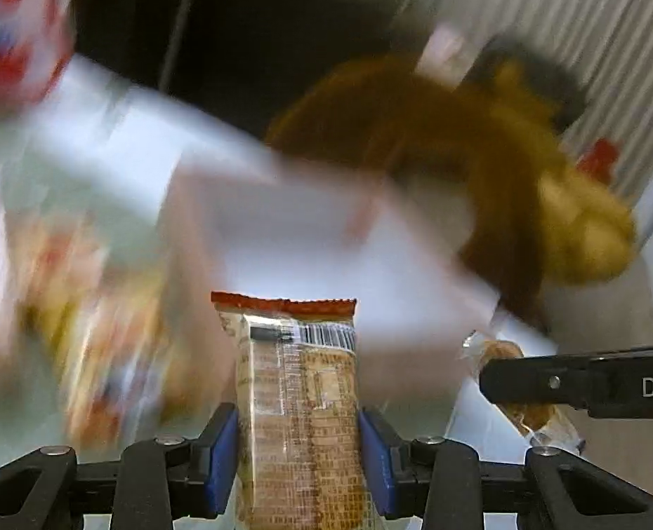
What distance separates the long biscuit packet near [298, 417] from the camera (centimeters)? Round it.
13
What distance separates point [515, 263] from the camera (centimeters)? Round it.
75
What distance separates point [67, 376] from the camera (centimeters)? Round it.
25
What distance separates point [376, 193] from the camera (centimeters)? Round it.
48
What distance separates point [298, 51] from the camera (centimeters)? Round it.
203
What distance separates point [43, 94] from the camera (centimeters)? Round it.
50
